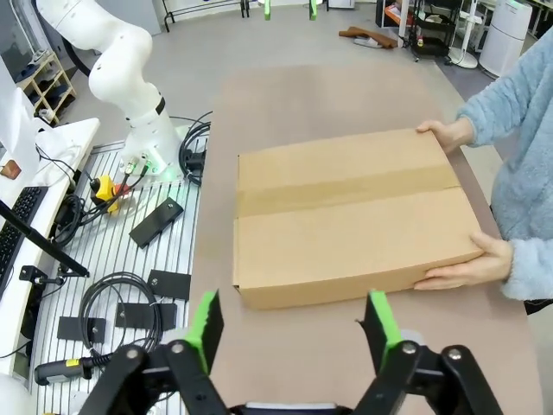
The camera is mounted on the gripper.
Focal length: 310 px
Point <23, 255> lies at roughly 666 millimeters from the camera.
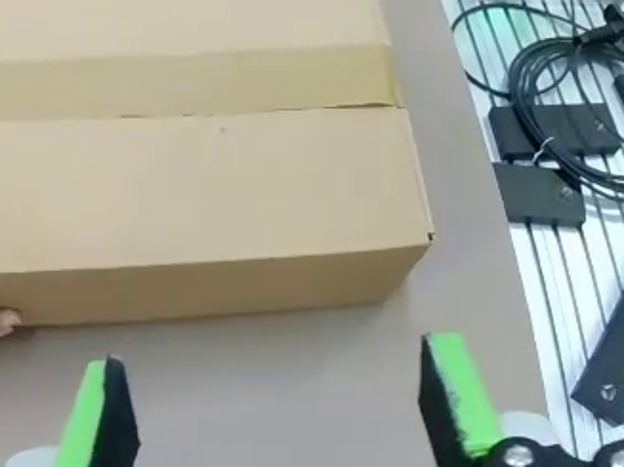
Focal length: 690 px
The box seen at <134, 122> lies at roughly 402 millimeters from the camera.
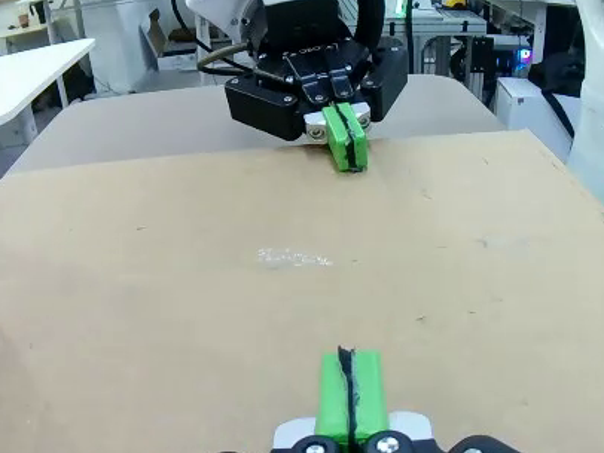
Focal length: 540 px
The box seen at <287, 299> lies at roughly 207 millimeters from the camera.
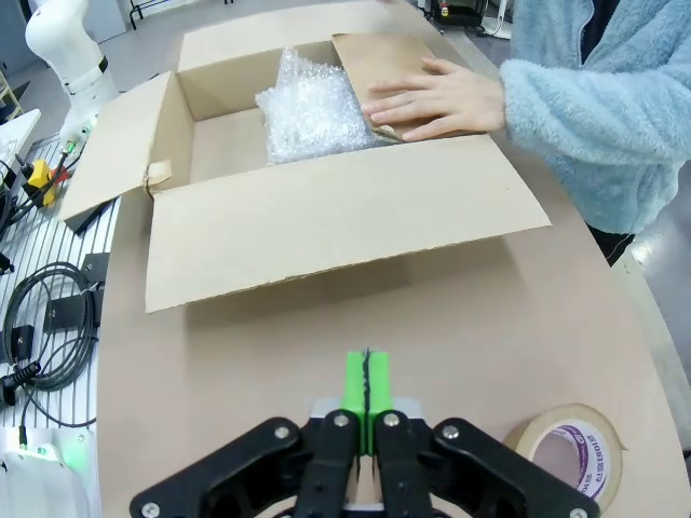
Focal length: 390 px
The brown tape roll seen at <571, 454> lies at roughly 287 millimeters from the camera.
